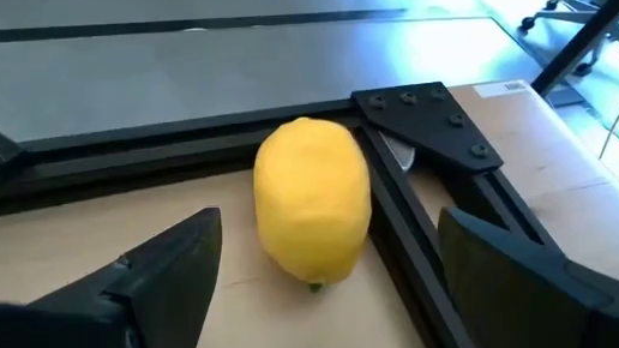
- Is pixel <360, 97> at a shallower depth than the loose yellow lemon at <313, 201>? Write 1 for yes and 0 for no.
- 0
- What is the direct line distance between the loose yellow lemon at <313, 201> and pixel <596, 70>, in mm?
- 2471 millimeters
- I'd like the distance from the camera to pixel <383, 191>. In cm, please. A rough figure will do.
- 18 centimeters
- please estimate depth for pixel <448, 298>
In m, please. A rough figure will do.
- 0.16 meters
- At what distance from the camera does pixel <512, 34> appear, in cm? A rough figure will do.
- 209 centimeters
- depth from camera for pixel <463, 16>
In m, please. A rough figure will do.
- 2.09 meters
